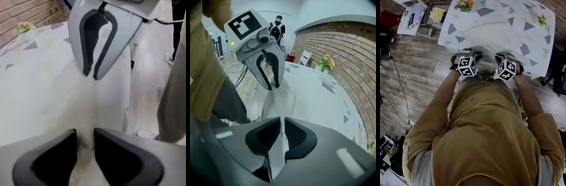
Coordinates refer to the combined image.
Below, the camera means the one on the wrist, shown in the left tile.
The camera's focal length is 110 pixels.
### In this image, is the spot at pixel (48, 99) over 40 centimetres away from the camera?
No

### the depth at the spot at pixel (44, 61)?
24.8 centimetres or so.

### Does the spot at pixel (18, 82) appear deeper in the image than the spot at pixel (72, 46)?
Yes

### How far back from the lens is the spot at pixel (54, 81)?
About 18.9 centimetres.

### Which of the spot at pixel (150, 81) and the spot at pixel (114, 25) is at the greater distance from the camera?
The spot at pixel (150, 81).

